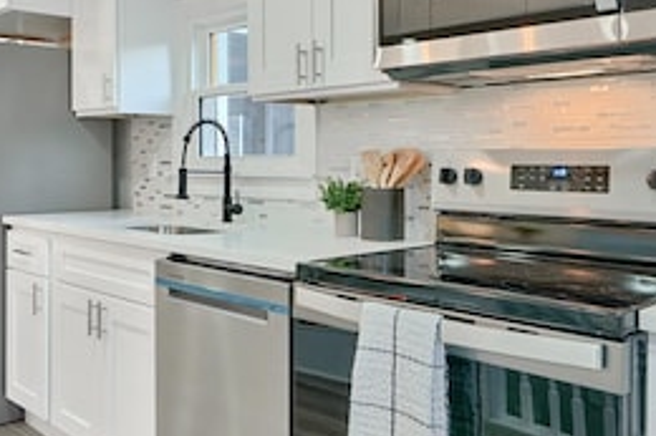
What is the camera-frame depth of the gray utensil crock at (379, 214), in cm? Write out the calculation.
Edges: (381, 187), (381, 241)
Real span across the view: about 17.1 cm
Span in the image = 241 - 187 = 54 px
Focal length: about 760 px
Depth = focal length * real span / span in the image = 760 * 17.1 / 54 = 240.7 cm
